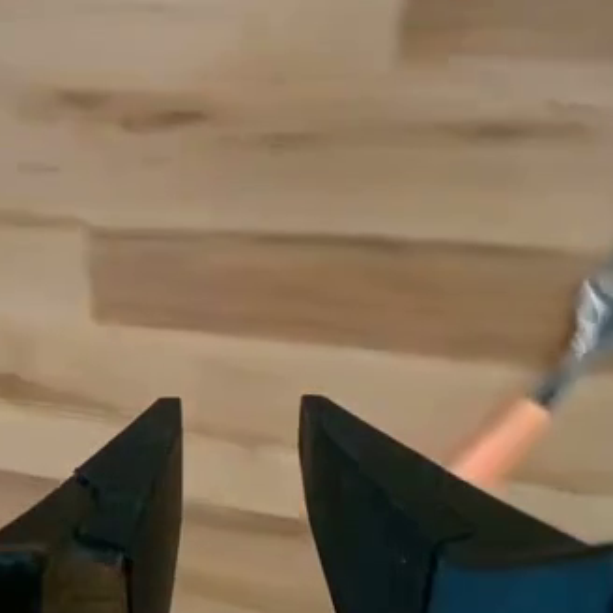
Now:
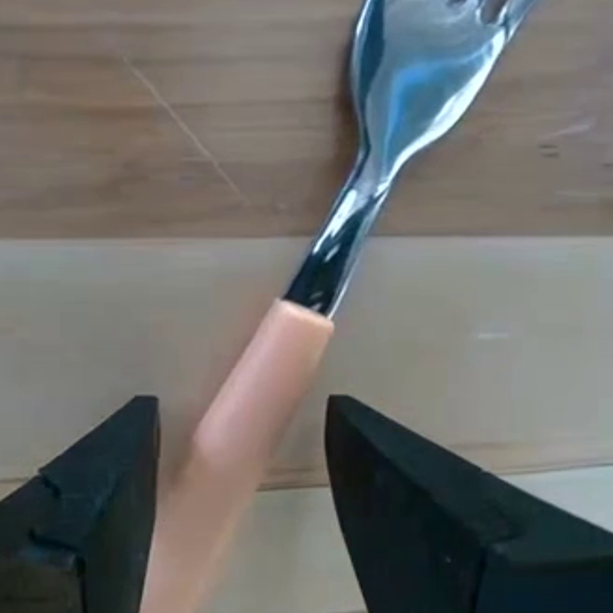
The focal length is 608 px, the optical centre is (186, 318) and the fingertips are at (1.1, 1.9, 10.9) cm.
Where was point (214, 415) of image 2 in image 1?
[478, 447]
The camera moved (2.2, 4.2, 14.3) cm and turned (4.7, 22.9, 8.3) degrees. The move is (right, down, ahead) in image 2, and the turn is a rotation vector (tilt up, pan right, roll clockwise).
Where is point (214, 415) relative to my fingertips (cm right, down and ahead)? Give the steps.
In image 1: (478, 447)
Lens distortion: small
Corrected for the turn = (478, 447) rotated by (-4.7, -22.9, -8.3) degrees = (236, 461)
Parallax in y = 461 − 415 = 46 px
Pixels from centre = 461 − 318 = 143 px
Depth = (focal length × move down − pixels from centre × move ahead) / parallax = (608 × 4.2 − 143 × 14.3) / 46 = (2553.6 − 2044.9) / 46 = 508.7 / 46 = 11.1 cm
Right of the camera = (x − centre x) × depth / focal length = (214 − 186) × 11.1 / 608 = 0.5 cm
Down from the camera = (y − centre y) × depth / focal length = (415 − 318) × 11.1 / 608 = 1.8 cm
Offset = (right, down, depth) − fingertips = (0.5, 1.8, 11.1) − (1.1, 1.9, 10.9) = (-0.6, -0.1, 0.2) cm
Would closing now pinch that exact spot? yes
